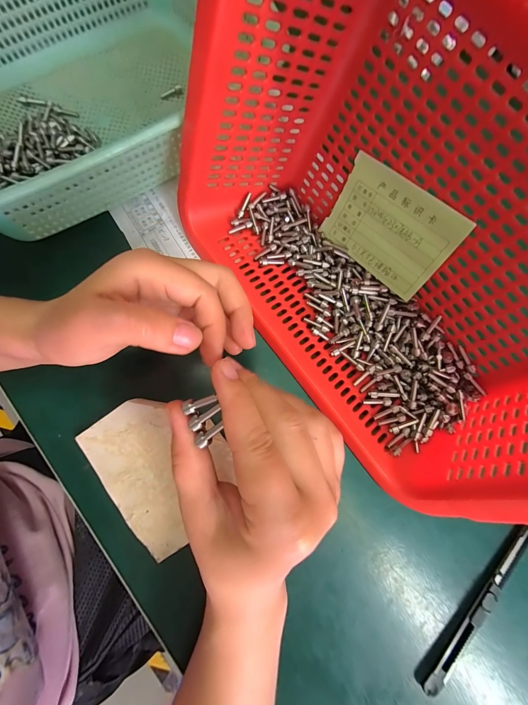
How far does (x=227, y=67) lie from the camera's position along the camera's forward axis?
0.562ft

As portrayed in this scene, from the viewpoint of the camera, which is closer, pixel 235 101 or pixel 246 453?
pixel 246 453

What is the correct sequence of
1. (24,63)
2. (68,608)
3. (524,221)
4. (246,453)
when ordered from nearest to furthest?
(246,453) → (524,221) → (68,608) → (24,63)

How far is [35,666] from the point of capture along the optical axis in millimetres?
195

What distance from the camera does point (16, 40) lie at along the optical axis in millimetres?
270

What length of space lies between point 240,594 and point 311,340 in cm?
17.1

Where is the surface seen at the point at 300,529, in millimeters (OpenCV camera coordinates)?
(15, 71, 120)

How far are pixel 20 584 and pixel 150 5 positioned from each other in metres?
0.541

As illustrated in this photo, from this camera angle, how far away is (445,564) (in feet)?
0.746

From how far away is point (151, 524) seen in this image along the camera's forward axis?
21.7 centimetres

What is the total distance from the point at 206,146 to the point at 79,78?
20.3 cm

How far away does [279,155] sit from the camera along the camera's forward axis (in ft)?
0.800

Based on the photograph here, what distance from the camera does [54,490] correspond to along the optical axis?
0.299 metres

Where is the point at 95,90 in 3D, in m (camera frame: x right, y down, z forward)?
(-0.165, -0.257, 0.294)

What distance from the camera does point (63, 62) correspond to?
0.939ft

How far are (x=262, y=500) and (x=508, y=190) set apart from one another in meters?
0.214

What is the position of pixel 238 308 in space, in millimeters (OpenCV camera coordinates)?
(-16, -27, 184)

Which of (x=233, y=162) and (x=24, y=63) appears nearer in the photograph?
(x=233, y=162)

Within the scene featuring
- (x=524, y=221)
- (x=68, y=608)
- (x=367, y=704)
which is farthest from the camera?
(x=68, y=608)

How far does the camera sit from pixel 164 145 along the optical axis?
23.2 cm

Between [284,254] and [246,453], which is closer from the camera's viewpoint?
[246,453]

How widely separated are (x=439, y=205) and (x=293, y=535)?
0.704ft

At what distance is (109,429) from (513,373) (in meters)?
0.298
